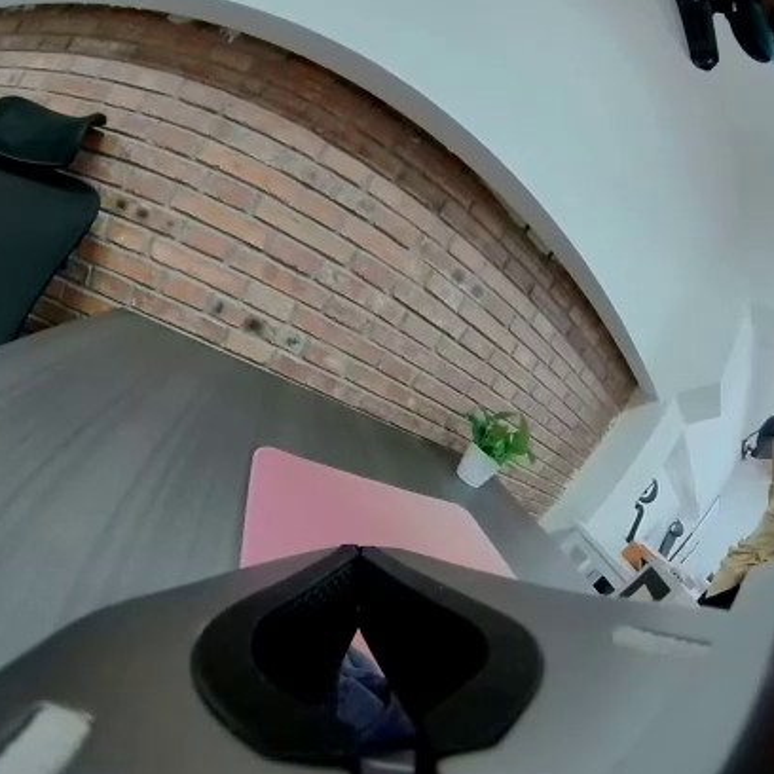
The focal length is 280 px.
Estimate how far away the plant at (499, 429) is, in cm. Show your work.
Physical size ≈ 13.6 cm
Opposite edges: (496, 412), (505, 463)
Apparent size = √((505 - 496)² + (463 - 412)²) = 52 px
Depth = focal length × physical size / apparent size = 280 × 13.6 / 52 = 73.2 cm
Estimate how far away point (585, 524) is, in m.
1.068
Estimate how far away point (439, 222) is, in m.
0.614
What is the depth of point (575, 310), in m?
0.802
